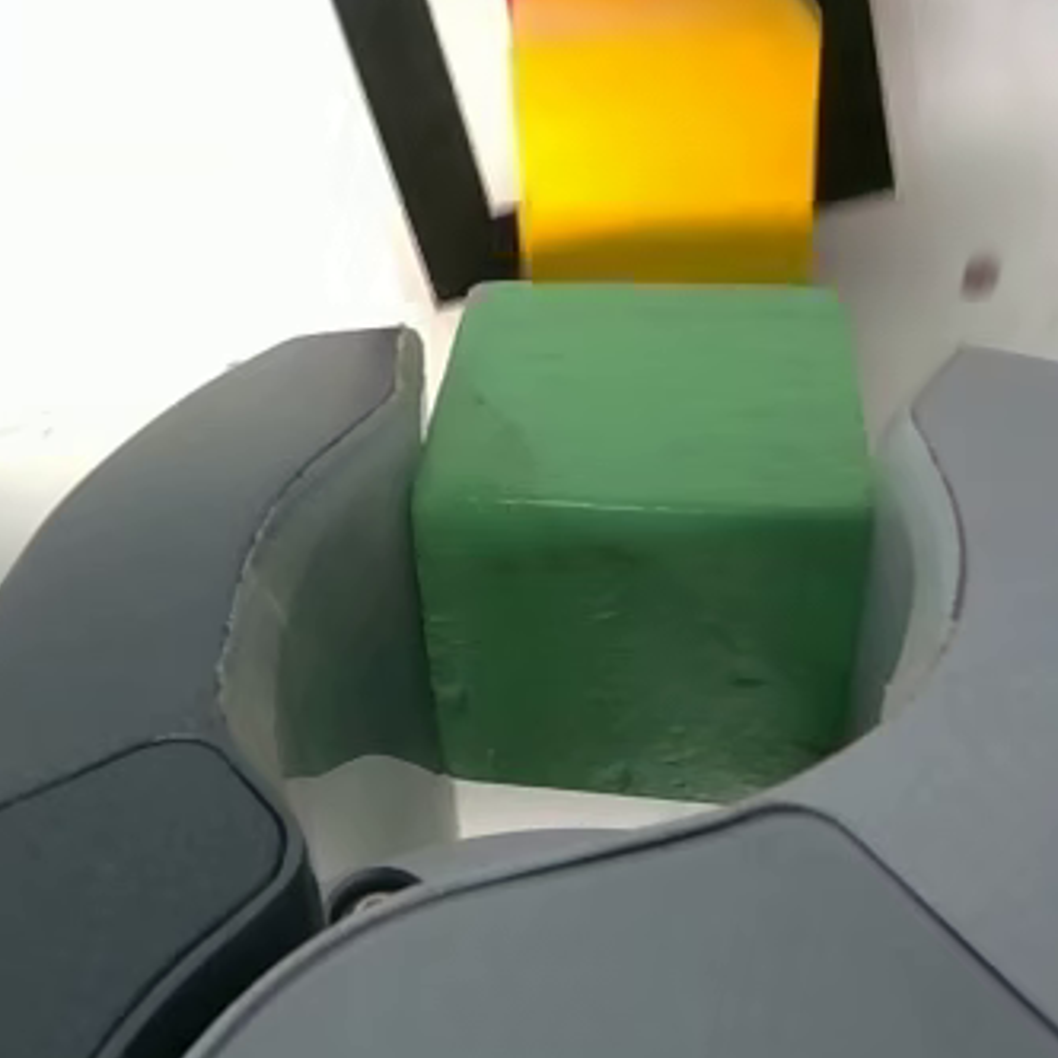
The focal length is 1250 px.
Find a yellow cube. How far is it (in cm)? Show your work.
Location: (667, 81)
Endpoints: (517, 121), (814, 121)
Span in the image = 814 - 517 = 297 px
Actual span ≈ 3.9 cm
Depth = focal length * actual span / span in the image = 1250 * 3.9 / 297 = 16.4 cm
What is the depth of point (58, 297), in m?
0.28
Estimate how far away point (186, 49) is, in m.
0.25
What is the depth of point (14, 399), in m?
0.30
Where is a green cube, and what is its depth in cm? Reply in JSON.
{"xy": [696, 654], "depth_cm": 11.0}
